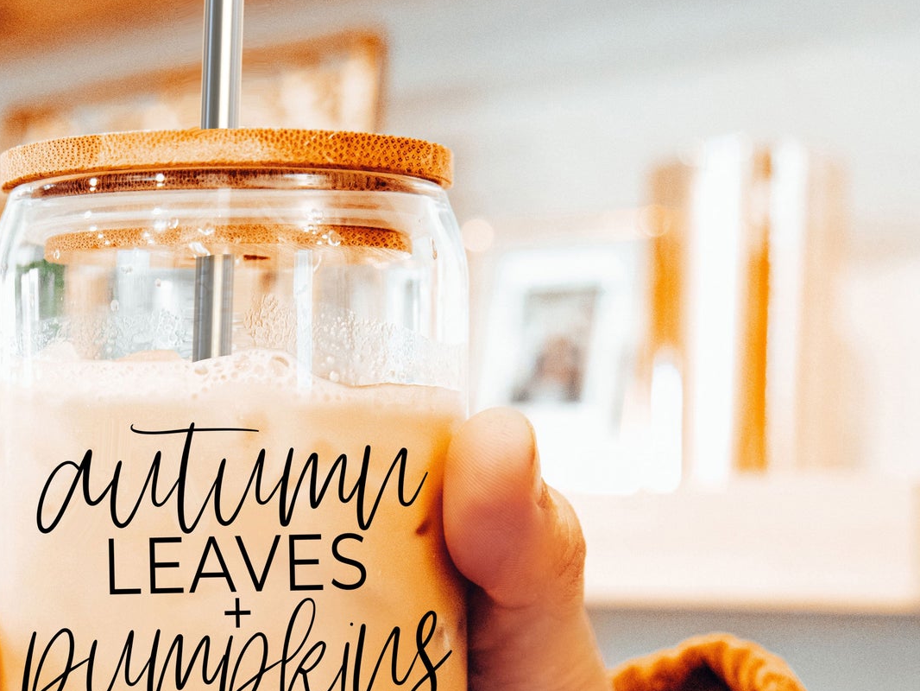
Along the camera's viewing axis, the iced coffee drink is 12.4 inches out.
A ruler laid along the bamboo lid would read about 2.6 inches.
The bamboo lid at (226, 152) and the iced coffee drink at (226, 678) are 3.0 inches apart.
